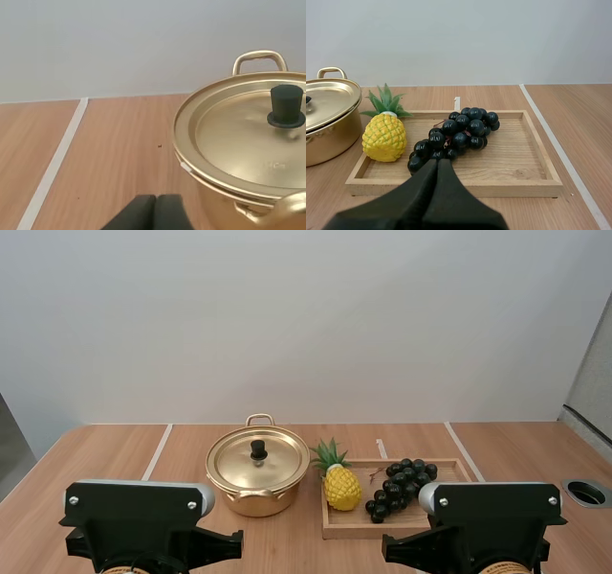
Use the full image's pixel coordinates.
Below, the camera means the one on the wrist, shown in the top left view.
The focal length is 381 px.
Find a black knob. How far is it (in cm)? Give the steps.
Location: (286, 106)
Endpoints: (286, 84), (286, 128)
Span in pixels = 128 - 84 = 44 px
Real span ≈ 3.2 cm
Distance from the camera = focal length × real span / span in pixels = 381 × 3.2 / 44 = 27.7 cm
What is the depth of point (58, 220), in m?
0.313
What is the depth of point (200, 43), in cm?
46.0
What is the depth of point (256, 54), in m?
0.361
